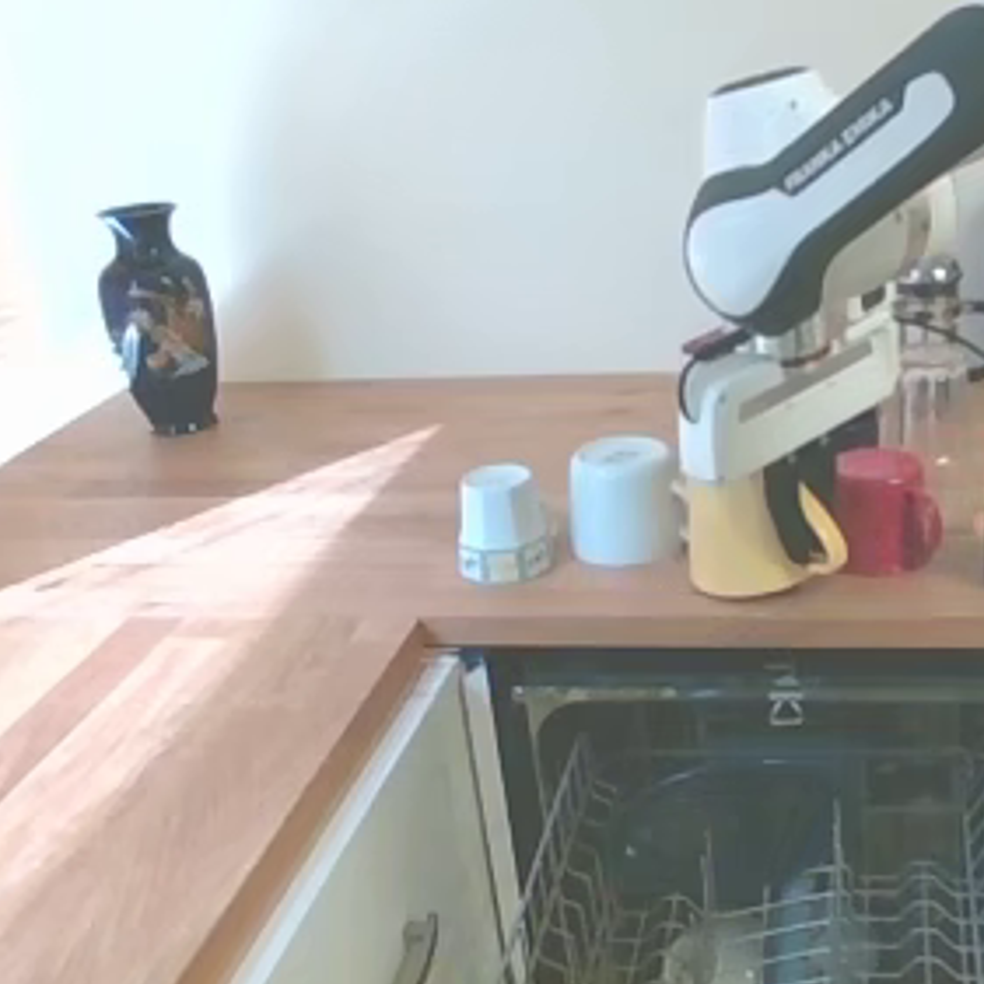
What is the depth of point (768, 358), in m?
0.95
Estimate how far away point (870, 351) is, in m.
1.02
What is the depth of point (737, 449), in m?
0.95
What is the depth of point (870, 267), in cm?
82.4
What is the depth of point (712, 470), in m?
0.94
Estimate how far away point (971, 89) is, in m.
0.66
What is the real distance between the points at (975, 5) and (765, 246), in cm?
17.2
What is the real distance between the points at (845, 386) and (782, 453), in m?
0.07
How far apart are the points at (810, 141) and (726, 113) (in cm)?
16.1
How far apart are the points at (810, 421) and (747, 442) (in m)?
0.06
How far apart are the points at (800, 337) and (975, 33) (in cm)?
30.2
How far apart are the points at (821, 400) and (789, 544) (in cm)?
11.5
